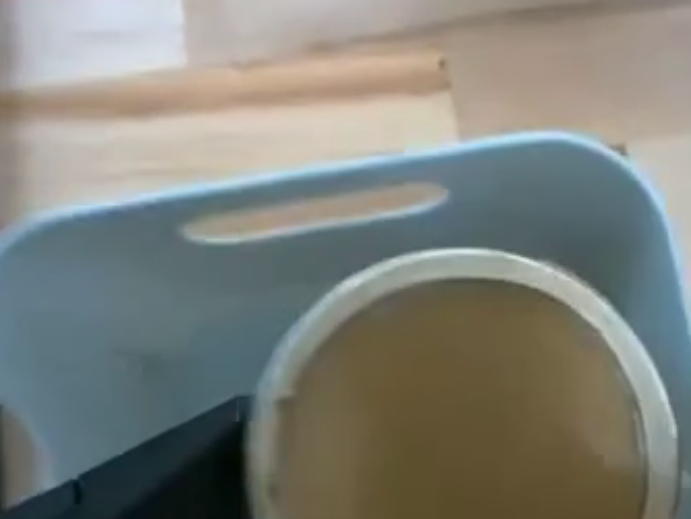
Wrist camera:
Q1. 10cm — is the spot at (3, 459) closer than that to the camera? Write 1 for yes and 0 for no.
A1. 0

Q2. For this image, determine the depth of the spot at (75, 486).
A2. Approximately 7.7cm.

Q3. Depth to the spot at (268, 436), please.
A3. Approximately 9.2cm.

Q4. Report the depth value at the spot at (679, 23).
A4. Approximately 21.2cm.

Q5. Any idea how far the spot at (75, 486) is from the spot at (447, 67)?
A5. Approximately 17.8cm.

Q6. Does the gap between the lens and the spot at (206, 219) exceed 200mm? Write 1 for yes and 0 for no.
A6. 0

